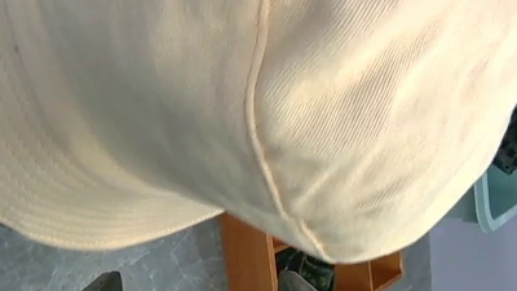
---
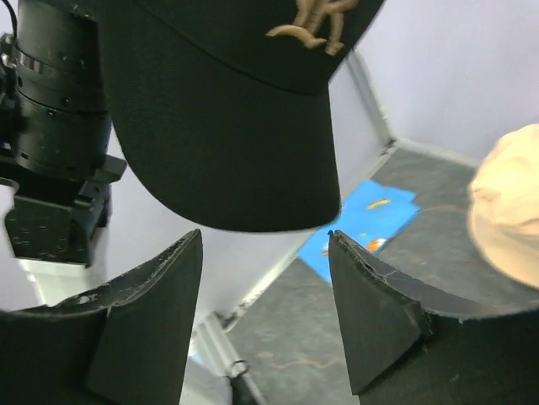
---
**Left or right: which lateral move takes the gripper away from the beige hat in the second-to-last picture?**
right

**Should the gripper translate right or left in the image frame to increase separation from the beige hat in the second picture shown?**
left

